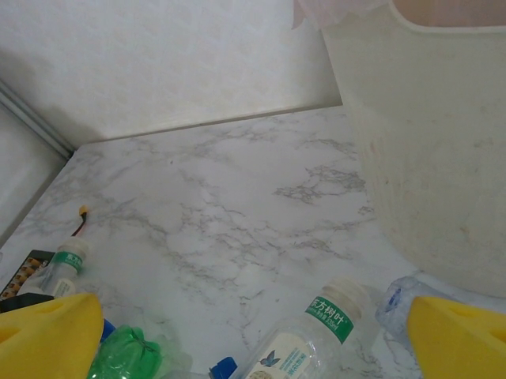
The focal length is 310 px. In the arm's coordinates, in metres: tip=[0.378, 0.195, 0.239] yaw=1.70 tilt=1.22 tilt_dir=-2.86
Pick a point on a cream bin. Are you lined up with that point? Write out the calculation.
Cream bin: at (434, 157)
Where the gripper would land, going straight down: below the image
Error right in the image ≈ 0.083 m
Error up in the image ≈ 0.088 m
Image right, in the arm's axes = (cos(yaw), sin(yaw)) = (cos(1.70), sin(1.70)) = (-0.129, 0.992)
Image up, in the arm's axes = (-sin(yaw), cos(yaw)) = (-0.992, -0.129)
Move = error right * image right + error up * image up = 0.083 * (-0.129, 0.992) + 0.088 * (-0.992, -0.129) = (-0.098, 0.071) m
New position = tip + move = (0.378, 0.195) + (-0.098, 0.071) = (0.280, 0.266) m
Distance to move = sqrt((-0.098)^2 + 0.071^2) = 0.121 m
Lined up (within 0.02 m)? 0.121 >= 0.02, so no
